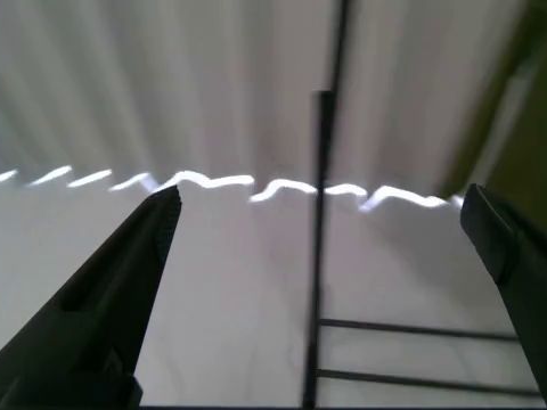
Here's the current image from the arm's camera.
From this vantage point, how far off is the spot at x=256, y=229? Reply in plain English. The depth of the spot at x=256, y=229 is 1.32 m.
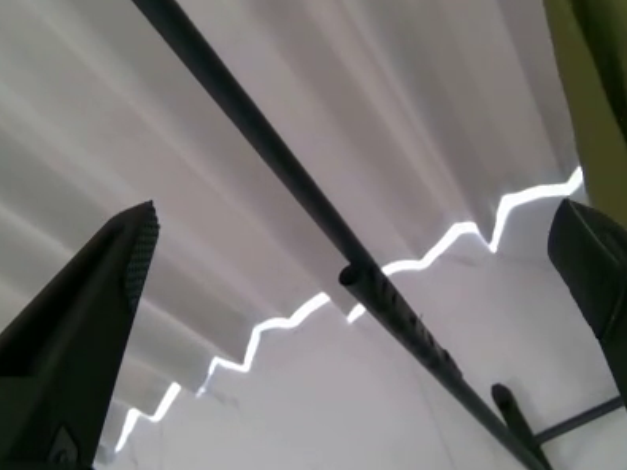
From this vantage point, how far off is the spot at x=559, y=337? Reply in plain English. The depth of the spot at x=559, y=337 is 1.10 m.
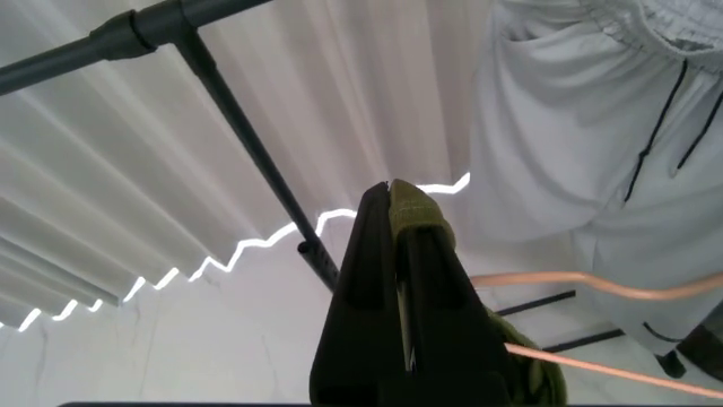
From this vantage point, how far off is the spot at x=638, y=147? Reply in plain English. The depth of the spot at x=638, y=147 is 0.49 m.
